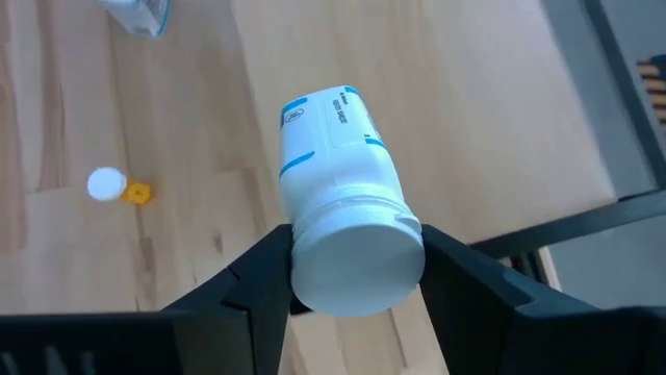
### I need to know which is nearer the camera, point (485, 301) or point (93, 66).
point (485, 301)

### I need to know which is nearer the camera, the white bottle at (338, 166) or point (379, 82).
white bottle at (338, 166)

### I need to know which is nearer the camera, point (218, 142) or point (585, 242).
point (218, 142)

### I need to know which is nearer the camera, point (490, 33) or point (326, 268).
point (326, 268)

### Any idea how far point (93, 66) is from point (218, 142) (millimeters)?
155

